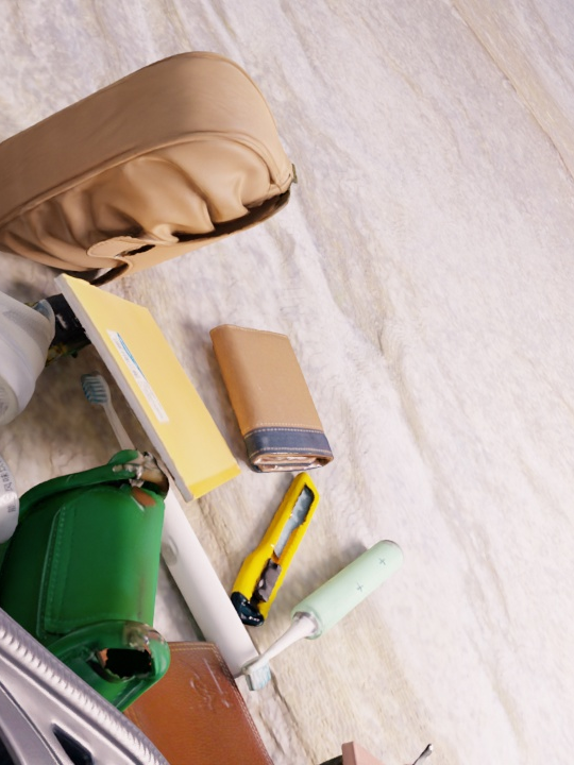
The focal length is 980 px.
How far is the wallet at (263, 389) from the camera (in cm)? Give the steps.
Edges: (249, 328), (294, 470)
Real size: about 11.6 cm
Size in the image = sqrt((294 - 249)^2 + (470 - 328)^2) = 149 px
Depth = focal length * real size / size in the image = 980 * 11.6 / 149 = 76.3 cm
